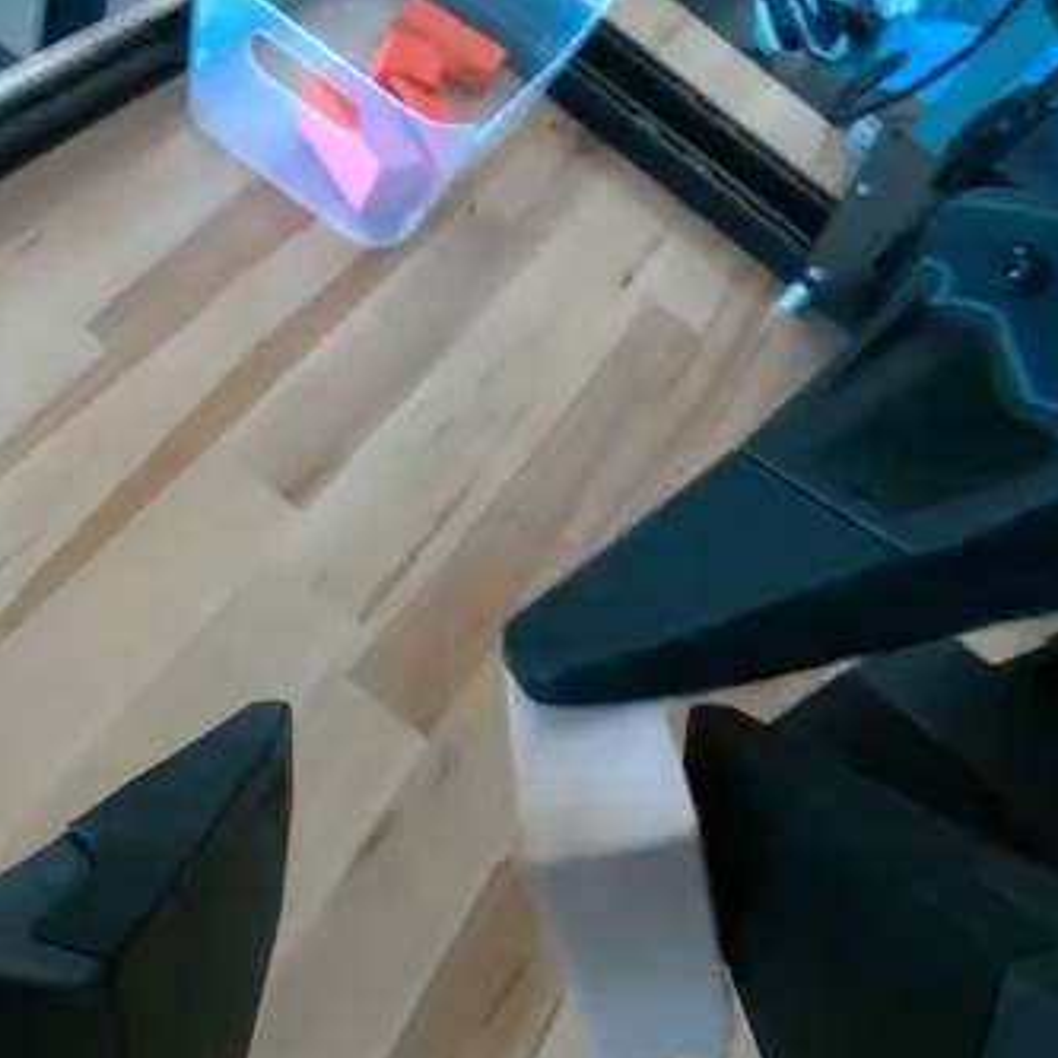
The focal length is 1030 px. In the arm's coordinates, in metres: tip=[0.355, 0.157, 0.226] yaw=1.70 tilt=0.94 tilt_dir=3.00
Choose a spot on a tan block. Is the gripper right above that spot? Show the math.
Tan block: at (611, 872)
Spot straight below the gripper: (505, 757)
Gap right in the picture ~ 0.005 m
Gap up in the picture ~ -0.015 m
Picture right, in the arm's axes = (cos(yaw), sin(yaw)) = (cos(1.70), sin(1.70)) = (-0.129, 0.992)
Picture up, in the arm's axes = (-sin(yaw), cos(yaw)) = (-0.992, -0.129)
Move = gap right * picture right + gap up * picture up = 0.005 * (-0.129, 0.992) + (-0.015) * (-0.992, -0.129) = (0.014, 0.007) m
Goal = tip + move = (0.355, 0.157) + (0.014, 0.007) = (0.369, 0.164) m
Distance to move = sqrt(0.014**2 + 0.007**2) = 0.016 m
Lined up (within 0.02 m)? 0.016 < 0.02, so yes
